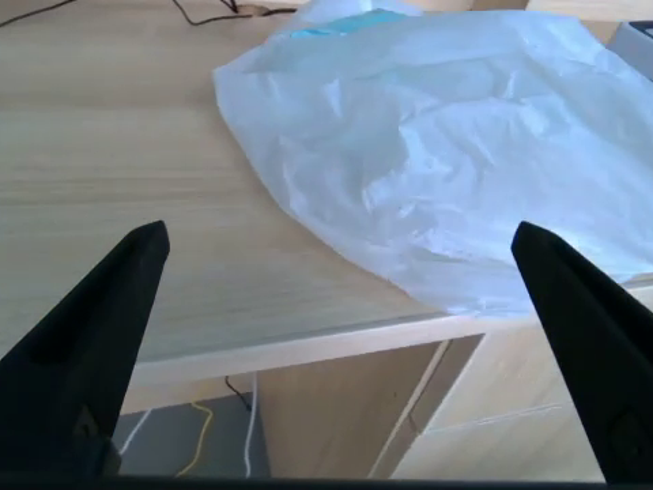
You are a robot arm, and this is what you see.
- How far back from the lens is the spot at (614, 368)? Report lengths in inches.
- 3.5 in
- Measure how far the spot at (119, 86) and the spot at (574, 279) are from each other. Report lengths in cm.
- 39.8 cm
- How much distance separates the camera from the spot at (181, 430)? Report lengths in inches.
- 43.2 in
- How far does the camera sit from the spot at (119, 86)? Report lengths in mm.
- 390 mm
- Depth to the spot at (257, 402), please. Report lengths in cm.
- 109.4 cm
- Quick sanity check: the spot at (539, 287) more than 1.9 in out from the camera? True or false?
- true
